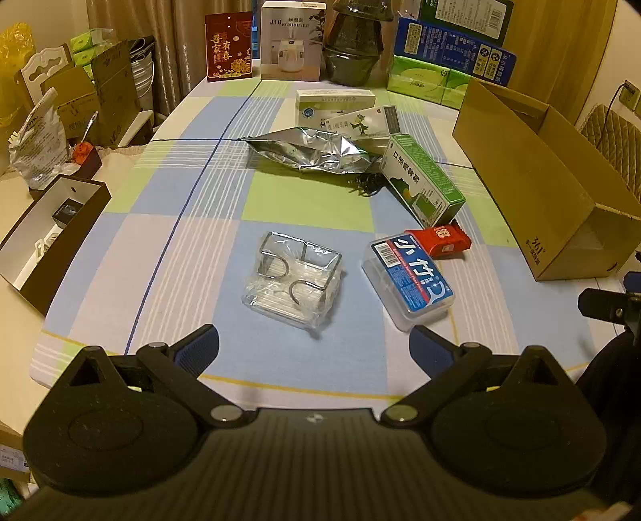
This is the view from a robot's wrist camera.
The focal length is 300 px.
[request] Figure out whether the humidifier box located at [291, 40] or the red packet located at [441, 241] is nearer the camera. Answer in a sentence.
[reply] Of the red packet located at [441, 241] and the humidifier box located at [291, 40], the one in front from the camera's view is the red packet.
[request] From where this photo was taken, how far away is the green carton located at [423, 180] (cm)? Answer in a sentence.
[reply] Looking through the camera, the green carton located at [423, 180] is about 30 cm away.
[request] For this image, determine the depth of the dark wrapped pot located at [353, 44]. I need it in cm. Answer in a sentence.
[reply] The estimated depth of the dark wrapped pot located at [353, 44] from the camera is 49 cm.
